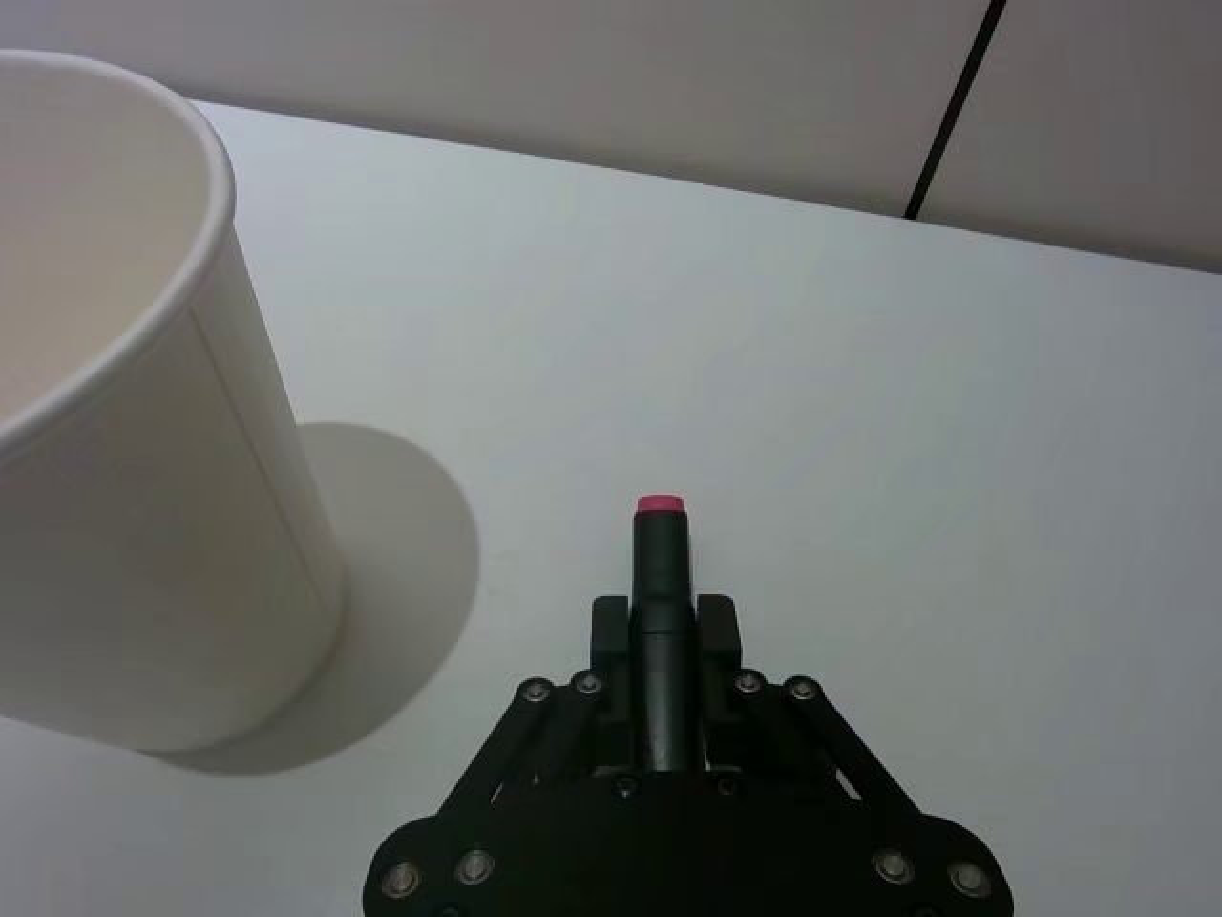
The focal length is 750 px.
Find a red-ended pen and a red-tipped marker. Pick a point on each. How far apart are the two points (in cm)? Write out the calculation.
Red-ended pen: at (663, 616), depth ~ 16.5 cm
Red-tipped marker: at (655, 501), depth ~ 18.6 cm
Offset in the image plane ~ 2.4 cm
Depth offset = 18.6 - 16.5 = 2.1 cm
Total distance = sqrt(offset in the image plane**2 + depth offset**2) = sqrt(2.4**2 + 2.1**2) = 3.2 cm
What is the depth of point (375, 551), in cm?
19.8
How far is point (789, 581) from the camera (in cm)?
20.0
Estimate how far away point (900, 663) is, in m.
0.190
